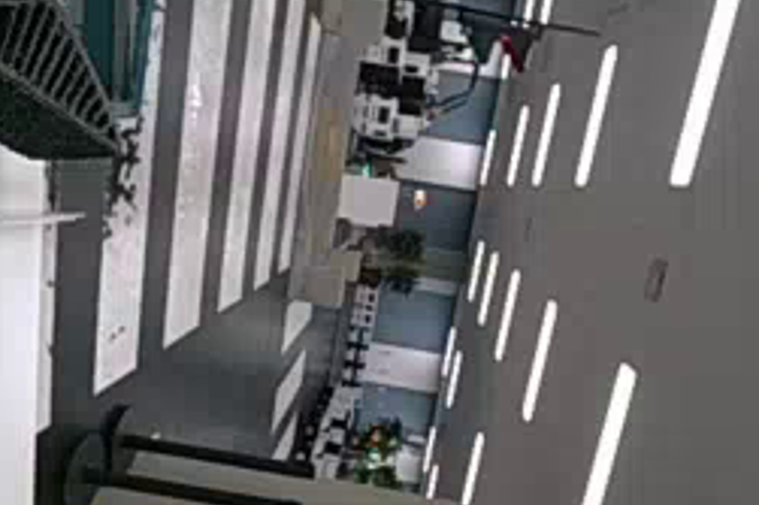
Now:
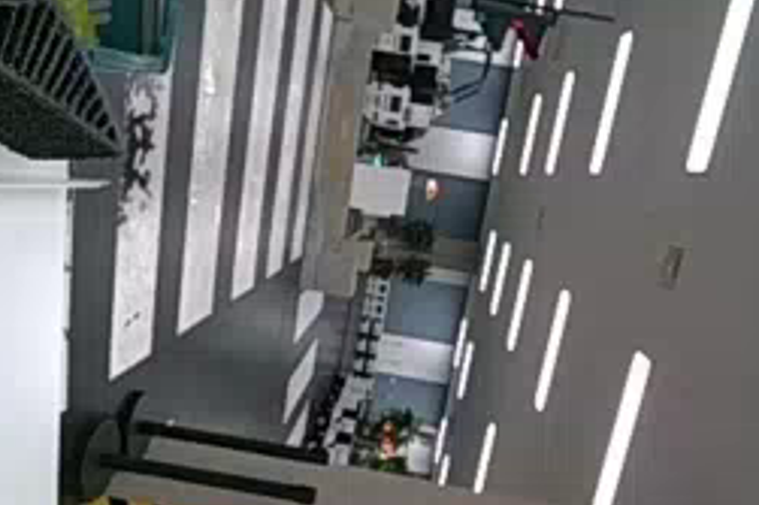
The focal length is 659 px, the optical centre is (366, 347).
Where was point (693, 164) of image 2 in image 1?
[677, 178]
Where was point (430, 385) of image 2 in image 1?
[419, 394]
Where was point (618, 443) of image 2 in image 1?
[604, 454]
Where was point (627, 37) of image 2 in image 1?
[612, 51]
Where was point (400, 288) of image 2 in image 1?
[389, 298]
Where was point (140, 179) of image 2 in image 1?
[125, 194]
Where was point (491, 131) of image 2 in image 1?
[479, 142]
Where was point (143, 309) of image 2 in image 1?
[128, 323]
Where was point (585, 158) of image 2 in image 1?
[571, 170]
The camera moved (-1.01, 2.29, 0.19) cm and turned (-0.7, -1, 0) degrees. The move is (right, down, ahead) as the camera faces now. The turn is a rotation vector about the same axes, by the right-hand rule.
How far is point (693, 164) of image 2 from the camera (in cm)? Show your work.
Same point in image 1: (677, 178)
Lens distortion: small
Without the rotation = (677, 178) rotated by (0.7, 1, 0) degrees = (692, 168)
Parallax in y = 168 - 164 = 4 px, too small to triangulate
Depth ≈ 391.0 cm
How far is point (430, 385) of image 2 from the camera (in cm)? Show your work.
Same point in image 1: (419, 394)
Lens distortion: small
Without the rotation = (419, 394) rotated by (0.7, 1, 0) degrees = (431, 386)
Parallax in x = 431 - 430 = 1 px, too small to triangulate
Depth ≈ 1556.0 cm
